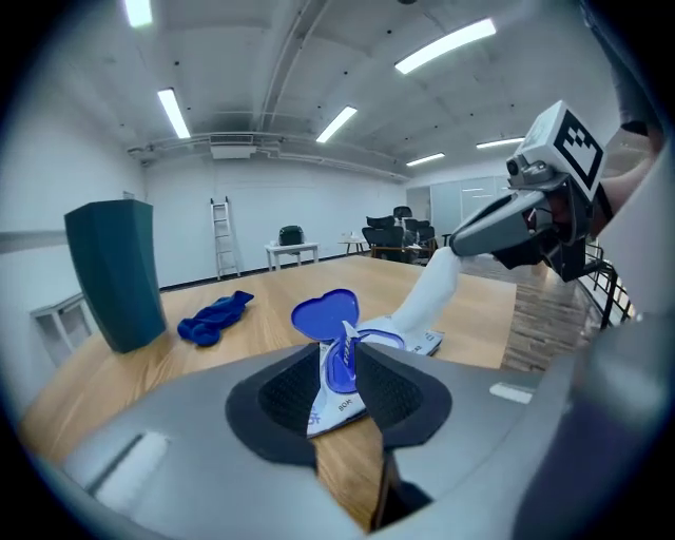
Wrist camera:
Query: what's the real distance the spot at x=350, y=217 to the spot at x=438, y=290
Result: ~4.8 metres
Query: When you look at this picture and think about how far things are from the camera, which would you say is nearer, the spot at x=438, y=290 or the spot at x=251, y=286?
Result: Going with the spot at x=438, y=290.
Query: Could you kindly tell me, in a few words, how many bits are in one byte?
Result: Eight bits
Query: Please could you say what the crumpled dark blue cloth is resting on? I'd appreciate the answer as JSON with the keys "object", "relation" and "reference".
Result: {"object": "crumpled dark blue cloth", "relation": "on", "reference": "table"}
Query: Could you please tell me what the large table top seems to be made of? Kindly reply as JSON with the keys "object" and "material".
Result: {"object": "table top", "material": "wood"}
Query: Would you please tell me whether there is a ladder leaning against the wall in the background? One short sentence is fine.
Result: Yes, there is a ladder against the back wall.
